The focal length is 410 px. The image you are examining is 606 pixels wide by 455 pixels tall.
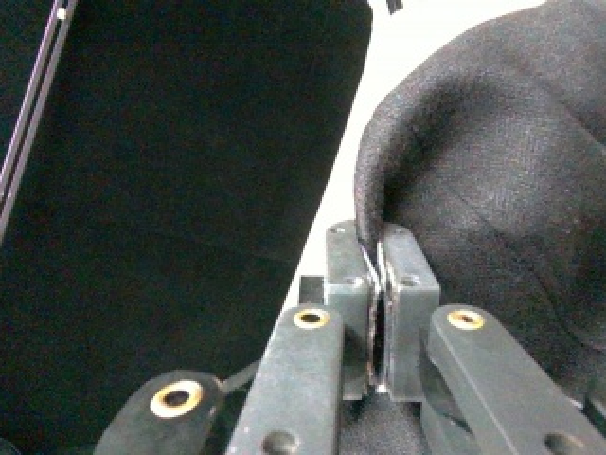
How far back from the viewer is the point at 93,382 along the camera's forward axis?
1.281 m

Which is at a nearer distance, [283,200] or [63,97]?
[63,97]

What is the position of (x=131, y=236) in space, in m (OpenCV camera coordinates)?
(-0.481, 0.024, 1.192)

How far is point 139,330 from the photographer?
1.293 metres

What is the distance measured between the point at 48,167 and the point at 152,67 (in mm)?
358

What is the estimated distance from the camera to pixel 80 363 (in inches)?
48.94

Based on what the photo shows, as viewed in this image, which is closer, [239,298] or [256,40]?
[256,40]

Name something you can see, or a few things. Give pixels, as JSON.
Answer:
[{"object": "black cloth", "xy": [553, 179]}]

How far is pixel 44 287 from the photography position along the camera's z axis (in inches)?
44.36

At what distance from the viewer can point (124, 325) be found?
49.88 inches

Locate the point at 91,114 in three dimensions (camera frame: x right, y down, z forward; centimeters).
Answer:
(-52.3, -28.1, 105.4)

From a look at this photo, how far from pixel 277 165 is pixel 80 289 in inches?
26.22

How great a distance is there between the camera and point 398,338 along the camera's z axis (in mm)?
81

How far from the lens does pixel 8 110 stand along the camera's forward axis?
0.969 meters

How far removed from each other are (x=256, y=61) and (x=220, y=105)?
0.540 feet

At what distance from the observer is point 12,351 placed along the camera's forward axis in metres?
1.139

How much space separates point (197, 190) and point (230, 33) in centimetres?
44.9
